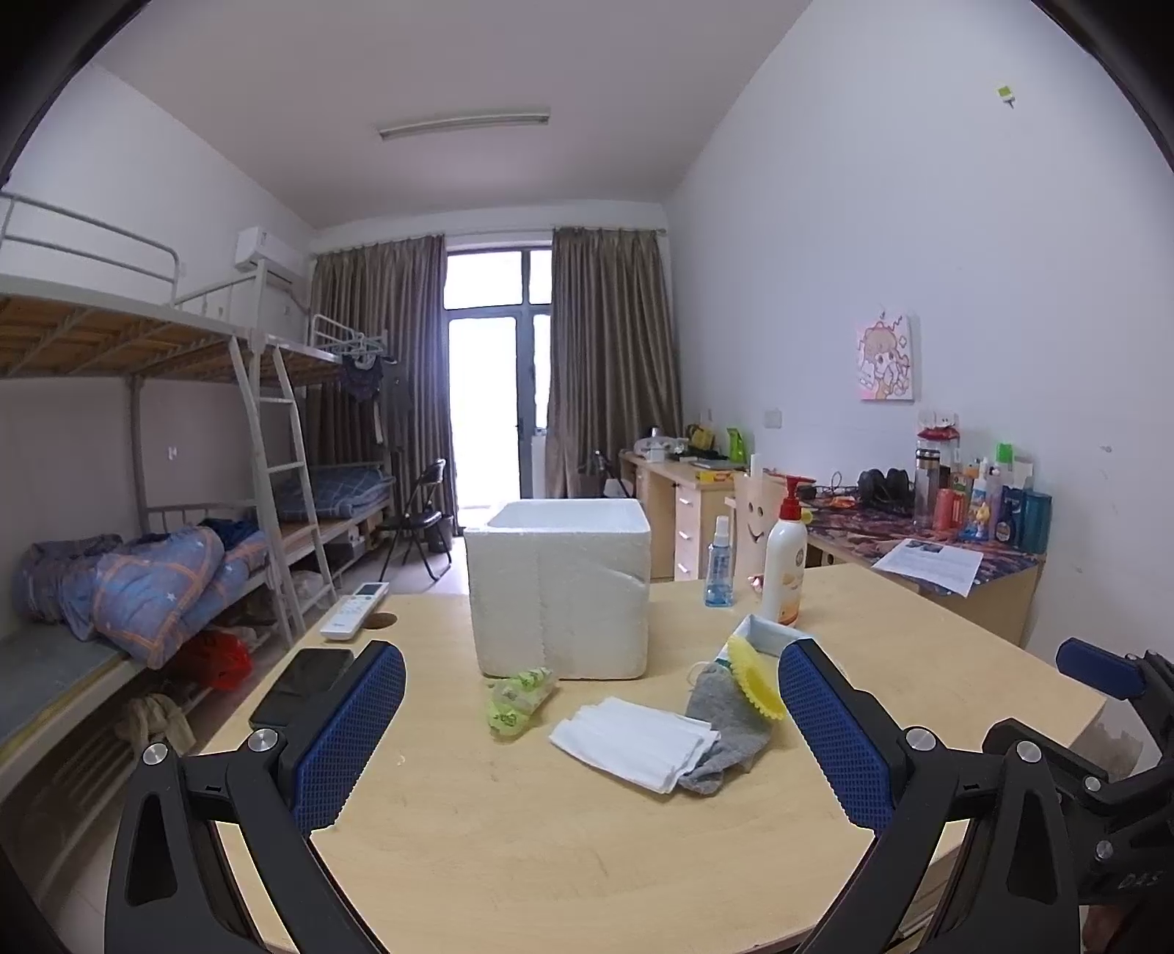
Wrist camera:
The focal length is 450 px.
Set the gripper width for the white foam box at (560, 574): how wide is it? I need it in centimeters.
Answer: About 17.4 cm
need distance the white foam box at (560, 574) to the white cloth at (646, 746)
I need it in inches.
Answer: About 7.0 in
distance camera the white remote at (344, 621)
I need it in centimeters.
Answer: About 52.9 cm
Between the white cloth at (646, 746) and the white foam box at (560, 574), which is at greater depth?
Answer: The white foam box
